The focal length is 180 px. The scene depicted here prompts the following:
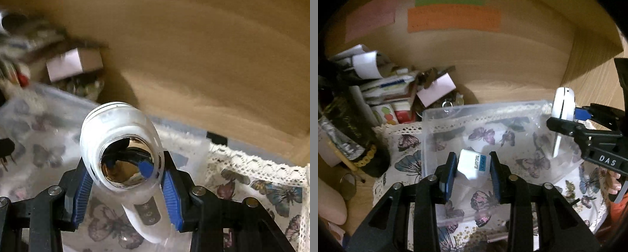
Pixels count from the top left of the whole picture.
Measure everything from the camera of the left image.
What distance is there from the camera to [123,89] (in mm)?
341

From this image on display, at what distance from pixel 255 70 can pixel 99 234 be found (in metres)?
0.309

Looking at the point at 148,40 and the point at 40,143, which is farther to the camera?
the point at 148,40

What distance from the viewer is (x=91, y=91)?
0.910 feet

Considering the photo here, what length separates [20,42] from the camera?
20.5 cm

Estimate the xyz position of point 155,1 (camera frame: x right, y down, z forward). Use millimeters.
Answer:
(7, -176, 218)

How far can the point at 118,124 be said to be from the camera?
0.101 m

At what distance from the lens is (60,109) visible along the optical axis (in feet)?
0.859

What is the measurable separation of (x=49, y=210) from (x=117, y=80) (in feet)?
0.982

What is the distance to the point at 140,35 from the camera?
0.262 meters

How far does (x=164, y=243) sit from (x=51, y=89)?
0.813ft

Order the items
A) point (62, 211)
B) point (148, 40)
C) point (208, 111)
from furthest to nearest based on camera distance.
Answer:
point (208, 111) > point (148, 40) > point (62, 211)

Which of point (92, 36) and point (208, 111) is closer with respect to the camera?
point (92, 36)

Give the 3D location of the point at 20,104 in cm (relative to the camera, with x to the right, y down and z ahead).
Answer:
(-18.8, -2.7, 20.6)

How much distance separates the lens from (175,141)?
28.3cm

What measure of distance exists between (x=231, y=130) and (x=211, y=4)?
0.743ft

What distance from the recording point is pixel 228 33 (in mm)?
223

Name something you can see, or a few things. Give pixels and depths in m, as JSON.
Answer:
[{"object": "wood wall", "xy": [234, 40], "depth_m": 0.227}]
